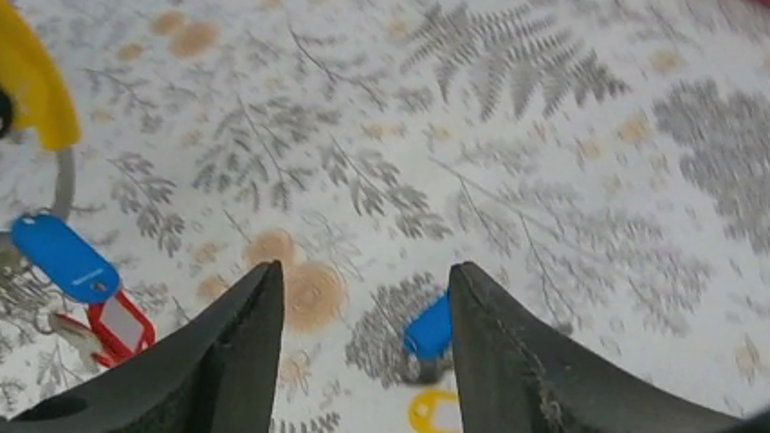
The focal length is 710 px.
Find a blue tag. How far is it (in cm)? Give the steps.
Location: (49, 244)
Endpoints: (20, 219), (109, 298)
Apparent size = sqrt((109 - 20)**2 + (298 - 219)**2) = 119 px
Physical size ~ 4.2 cm
Distance from the camera = focal length * physical size / apparent size = 710 * 4.2 / 119 = 25.1 cm
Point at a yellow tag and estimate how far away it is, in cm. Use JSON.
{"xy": [13, 58], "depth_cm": 24.1}
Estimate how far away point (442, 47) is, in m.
0.474
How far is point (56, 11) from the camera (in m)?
0.620
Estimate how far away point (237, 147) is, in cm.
46.2
